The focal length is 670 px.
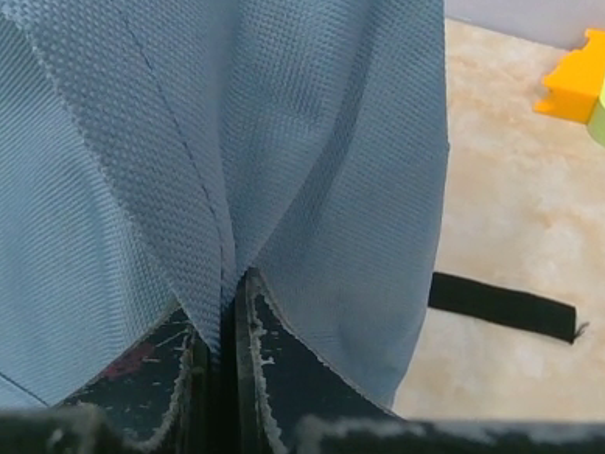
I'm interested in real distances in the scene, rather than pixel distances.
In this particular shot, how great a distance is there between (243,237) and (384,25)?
0.054 meters

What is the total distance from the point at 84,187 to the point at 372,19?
0.244ft

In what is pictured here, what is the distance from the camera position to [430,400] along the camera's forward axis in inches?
15.97

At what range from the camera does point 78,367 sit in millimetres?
174

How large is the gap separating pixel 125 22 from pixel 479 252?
1.277ft

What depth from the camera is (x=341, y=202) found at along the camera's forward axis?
15.7 cm

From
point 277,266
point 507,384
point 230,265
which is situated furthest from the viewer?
point 507,384

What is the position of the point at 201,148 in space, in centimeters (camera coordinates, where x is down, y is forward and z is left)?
(-1.3, 10.7, 1.6)

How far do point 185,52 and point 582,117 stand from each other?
0.451 m

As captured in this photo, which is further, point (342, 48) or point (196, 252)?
point (342, 48)

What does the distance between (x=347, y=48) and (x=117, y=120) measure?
0.191 ft

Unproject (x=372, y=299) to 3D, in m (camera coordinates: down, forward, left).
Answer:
(0.019, 0.180, -0.018)

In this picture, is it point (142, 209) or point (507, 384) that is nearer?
point (142, 209)

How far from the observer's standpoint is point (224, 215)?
0.370ft

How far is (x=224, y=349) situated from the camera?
4.62 inches

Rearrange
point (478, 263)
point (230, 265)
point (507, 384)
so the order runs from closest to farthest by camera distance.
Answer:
point (230, 265) < point (507, 384) < point (478, 263)

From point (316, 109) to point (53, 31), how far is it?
6.2cm

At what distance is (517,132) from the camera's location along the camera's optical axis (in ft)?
1.639

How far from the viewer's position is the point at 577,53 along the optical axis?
493mm

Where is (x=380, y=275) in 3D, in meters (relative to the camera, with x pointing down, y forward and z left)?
(0.012, 0.176, -0.019)

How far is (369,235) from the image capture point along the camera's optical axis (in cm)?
16.6

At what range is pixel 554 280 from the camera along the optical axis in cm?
44.0

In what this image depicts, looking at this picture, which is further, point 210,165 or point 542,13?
point 542,13
